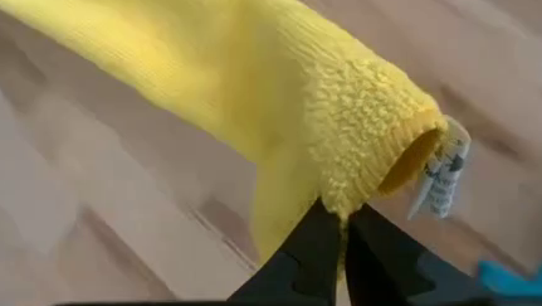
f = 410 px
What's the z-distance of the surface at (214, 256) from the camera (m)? ~0.221 meters.
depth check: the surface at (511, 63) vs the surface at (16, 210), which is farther The surface at (16, 210).
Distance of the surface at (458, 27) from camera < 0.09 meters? No.
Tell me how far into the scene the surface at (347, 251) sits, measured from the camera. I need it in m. ~0.090 meters.
